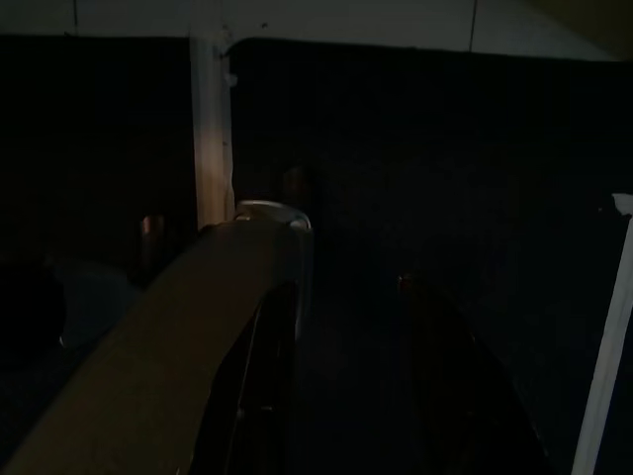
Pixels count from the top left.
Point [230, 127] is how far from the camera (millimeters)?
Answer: 620 millimeters
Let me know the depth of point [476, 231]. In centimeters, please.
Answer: 63.6 centimeters
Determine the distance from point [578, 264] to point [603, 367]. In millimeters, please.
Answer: 193 millimeters
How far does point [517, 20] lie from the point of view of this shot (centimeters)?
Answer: 58.2 centimeters
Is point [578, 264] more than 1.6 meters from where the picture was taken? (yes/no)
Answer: No
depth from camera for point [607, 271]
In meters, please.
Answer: 0.639 meters
